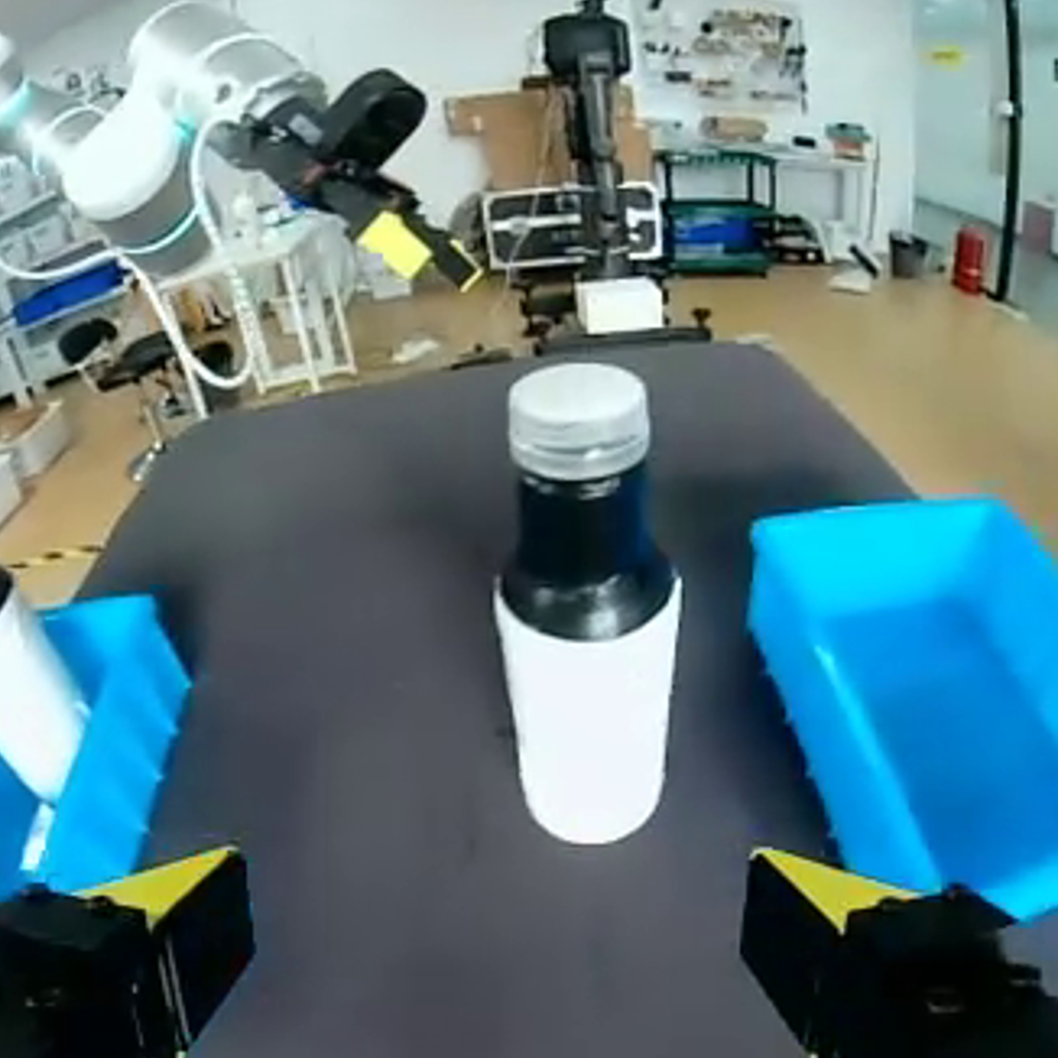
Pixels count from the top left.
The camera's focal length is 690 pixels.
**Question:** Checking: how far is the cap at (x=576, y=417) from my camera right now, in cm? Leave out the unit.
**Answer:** 17.9

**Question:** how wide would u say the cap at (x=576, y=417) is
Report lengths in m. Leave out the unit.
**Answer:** 0.038

